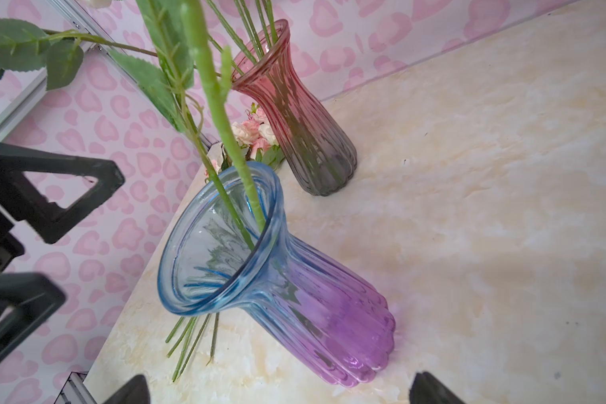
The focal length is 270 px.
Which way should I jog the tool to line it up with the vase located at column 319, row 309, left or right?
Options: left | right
right
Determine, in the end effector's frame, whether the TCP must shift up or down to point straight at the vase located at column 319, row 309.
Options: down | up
down
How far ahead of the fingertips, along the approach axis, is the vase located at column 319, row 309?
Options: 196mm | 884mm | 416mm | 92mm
92mm
